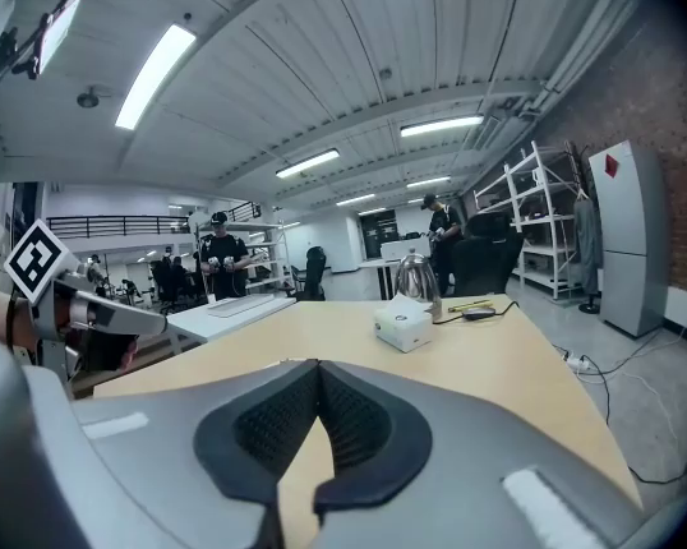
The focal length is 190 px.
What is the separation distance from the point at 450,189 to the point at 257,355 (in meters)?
5.857

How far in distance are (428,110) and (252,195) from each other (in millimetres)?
3983

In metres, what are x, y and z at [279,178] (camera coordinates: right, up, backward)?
(-1.403, 2.157, -3.848)

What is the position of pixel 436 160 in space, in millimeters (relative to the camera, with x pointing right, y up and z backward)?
(2272, 2693, -4037)

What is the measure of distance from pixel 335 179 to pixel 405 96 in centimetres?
262.4

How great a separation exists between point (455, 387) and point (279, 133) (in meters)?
3.247

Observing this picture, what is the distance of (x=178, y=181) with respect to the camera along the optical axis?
251.0cm

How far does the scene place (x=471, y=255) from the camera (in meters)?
1.029

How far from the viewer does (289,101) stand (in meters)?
1.754

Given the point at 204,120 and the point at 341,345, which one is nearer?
the point at 341,345

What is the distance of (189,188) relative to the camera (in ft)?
9.021

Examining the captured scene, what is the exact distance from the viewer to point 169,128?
1413 millimetres

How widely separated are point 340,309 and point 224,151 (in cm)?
316.4

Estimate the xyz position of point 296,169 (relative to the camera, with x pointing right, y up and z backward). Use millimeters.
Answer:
(-763, 1795, -2948)

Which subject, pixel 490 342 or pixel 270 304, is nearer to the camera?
pixel 490 342

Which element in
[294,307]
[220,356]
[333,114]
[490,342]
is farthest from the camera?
[333,114]

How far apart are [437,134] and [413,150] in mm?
657

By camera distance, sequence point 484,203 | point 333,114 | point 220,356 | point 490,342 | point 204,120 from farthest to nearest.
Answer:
point 484,203
point 333,114
point 204,120
point 220,356
point 490,342

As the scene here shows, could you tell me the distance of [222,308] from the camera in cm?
100.6

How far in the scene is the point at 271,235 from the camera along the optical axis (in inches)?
176.87

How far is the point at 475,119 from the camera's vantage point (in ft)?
6.313

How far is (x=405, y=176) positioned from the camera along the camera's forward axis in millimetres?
4823

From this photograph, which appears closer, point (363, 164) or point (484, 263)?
point (484, 263)
